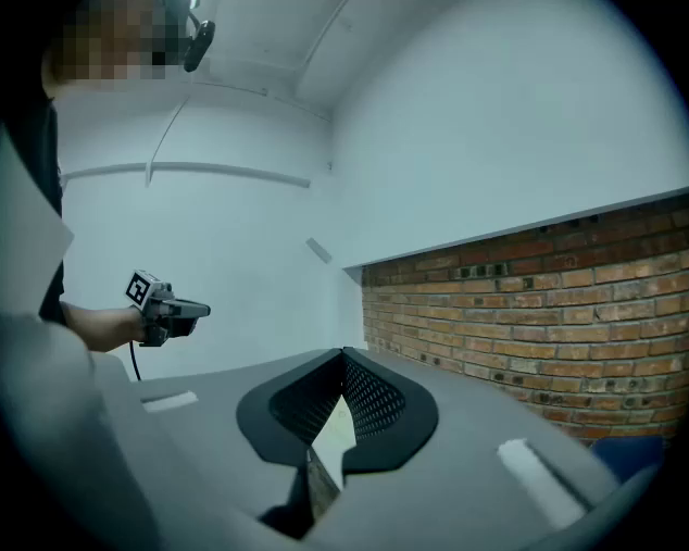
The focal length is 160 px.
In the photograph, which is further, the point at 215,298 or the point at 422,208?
the point at 215,298

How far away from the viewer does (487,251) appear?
50.1 cm

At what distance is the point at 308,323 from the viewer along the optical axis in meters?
1.11

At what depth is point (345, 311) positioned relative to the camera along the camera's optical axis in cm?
115.4

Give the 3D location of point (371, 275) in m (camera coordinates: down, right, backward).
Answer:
(0.000, 0.185, -1.128)

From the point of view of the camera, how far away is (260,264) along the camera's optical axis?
102.2 centimetres

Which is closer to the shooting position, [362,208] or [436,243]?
[436,243]

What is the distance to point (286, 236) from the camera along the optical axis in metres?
1.12

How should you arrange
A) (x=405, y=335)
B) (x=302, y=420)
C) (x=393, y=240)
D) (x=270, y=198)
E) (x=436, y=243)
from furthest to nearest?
1. (x=270, y=198)
2. (x=405, y=335)
3. (x=393, y=240)
4. (x=436, y=243)
5. (x=302, y=420)

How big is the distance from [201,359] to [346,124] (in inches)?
80.09

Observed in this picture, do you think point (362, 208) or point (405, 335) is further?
point (362, 208)

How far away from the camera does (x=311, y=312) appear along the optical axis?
44.65 inches

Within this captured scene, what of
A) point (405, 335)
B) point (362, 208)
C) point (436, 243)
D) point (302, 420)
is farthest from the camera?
point (362, 208)

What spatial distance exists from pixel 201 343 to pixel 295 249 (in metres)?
0.89

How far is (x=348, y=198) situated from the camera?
3.476 feet

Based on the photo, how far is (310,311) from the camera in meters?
1.13

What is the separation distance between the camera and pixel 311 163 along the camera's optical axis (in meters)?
1.22

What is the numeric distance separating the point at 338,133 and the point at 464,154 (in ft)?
4.16

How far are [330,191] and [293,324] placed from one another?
1052 mm

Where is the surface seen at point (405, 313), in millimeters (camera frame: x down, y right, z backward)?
(210, 337, -857)

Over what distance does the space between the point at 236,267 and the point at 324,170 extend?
1.07m

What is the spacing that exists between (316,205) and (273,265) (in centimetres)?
54.5

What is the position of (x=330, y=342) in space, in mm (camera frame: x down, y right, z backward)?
(496, -100, -1152)
